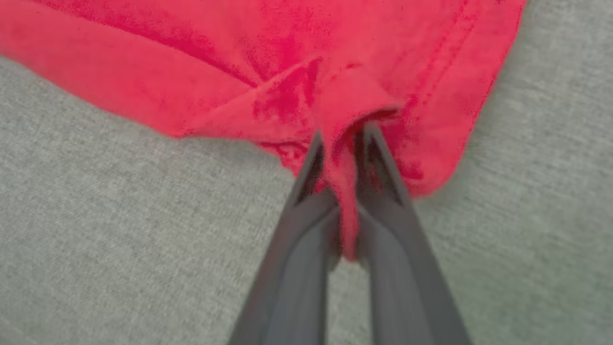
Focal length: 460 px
**Say the depth of the spot at pixel [205, 288]. [cm]**
14.1 cm from the camera.

**Along the viewing direction, how far away is the spot at pixel [205, 61]? [cm]**
The depth is 14.6 cm.

**What's the camera depth reading for the spot at pixel [97, 160]? [cm]**
15.5 cm, roughly.

**What's the distance to the spot at pixel [209, 261] from the camera position? [cm]**
Maybe 14.2 cm.

**Compute the norm of the vector from the spot at pixel [205, 288] to the spot at pixel [209, 261]. [cm]**
I get 0.8 cm.

